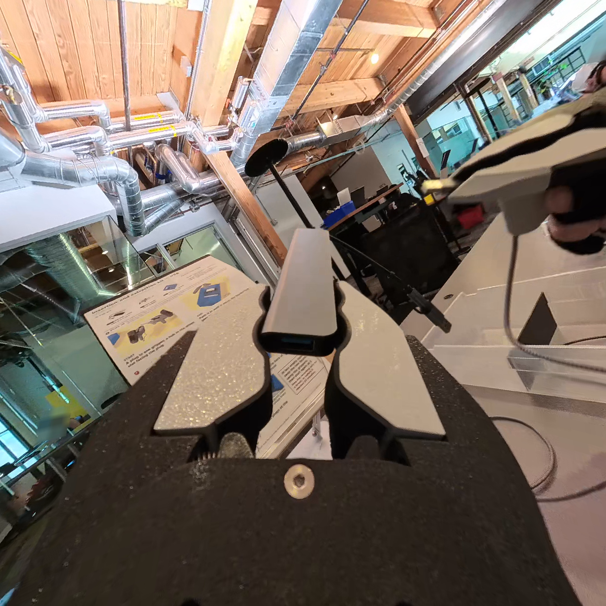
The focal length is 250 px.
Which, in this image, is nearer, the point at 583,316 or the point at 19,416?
the point at 583,316

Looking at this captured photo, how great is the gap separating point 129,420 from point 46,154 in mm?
3143

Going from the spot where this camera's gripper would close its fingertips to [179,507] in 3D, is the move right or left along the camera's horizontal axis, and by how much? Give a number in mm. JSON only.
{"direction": "left", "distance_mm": 21}

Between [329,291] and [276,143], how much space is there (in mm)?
2177

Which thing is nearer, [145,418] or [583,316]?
[145,418]

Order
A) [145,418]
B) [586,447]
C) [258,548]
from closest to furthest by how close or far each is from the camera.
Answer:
[258,548]
[145,418]
[586,447]

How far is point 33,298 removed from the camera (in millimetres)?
4199

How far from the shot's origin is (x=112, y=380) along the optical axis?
5.00m

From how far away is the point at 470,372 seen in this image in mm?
460

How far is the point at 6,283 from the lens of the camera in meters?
3.11

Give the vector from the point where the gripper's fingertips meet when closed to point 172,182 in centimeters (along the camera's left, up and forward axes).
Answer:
(169.4, 155.5, 316.6)

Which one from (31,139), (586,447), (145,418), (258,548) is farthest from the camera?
(31,139)

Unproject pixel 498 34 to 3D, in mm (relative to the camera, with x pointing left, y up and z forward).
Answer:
(-3291, 4505, 4272)

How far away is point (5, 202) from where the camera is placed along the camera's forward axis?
2002 millimetres

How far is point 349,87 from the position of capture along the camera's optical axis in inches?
189.96

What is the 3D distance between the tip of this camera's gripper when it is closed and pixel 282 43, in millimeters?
3036

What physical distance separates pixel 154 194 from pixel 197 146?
78.8cm

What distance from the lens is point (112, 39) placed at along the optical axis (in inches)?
83.93

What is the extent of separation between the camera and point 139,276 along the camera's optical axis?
11.432ft

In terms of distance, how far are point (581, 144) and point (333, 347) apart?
203 mm

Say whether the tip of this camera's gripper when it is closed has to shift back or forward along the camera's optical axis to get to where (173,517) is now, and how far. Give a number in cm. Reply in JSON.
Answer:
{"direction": "back", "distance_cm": 10.0}

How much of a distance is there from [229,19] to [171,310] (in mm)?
2642

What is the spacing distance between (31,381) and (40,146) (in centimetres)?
502.2

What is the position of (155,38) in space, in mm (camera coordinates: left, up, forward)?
(1347, 2405, 2316)

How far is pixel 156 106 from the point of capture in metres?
2.83

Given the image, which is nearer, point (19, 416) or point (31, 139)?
point (31, 139)

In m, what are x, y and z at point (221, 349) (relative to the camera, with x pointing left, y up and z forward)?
(0.027, -0.016, 0.085)
